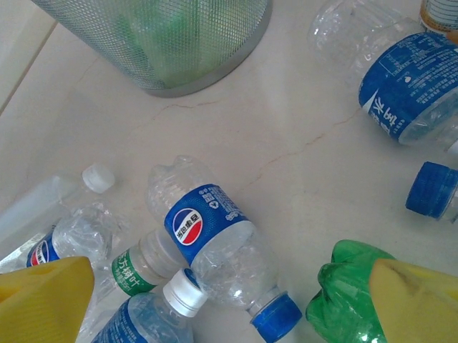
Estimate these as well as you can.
**Question:** From the camera's view, which side of the green label at pixel (129, 280) should I push, right or left, to slide it away from the green bottle at pixel (340, 314)?
A. left
B. right
**Answer:** B

**Question:** Suppose the green bottle at pixel (340, 314) and the green label at pixel (129, 280) traded spots. Would the green bottle at pixel (340, 314) then be nearer the camera than the green label at pixel (129, 280)?
A. no
B. yes
**Answer:** A

**Question:** Which way should the camera pan to push the green bottle at pixel (340, 314) out of the frame as quickly as possible: right or left?
A. right
B. left
**Answer:** B

**Question:** If this scene were split into depth-ordered layers for compositing, would the layer for the green label at pixel (129, 280) sit below the layer for the green bottle at pixel (340, 314)?
A. yes
B. no
**Answer:** A

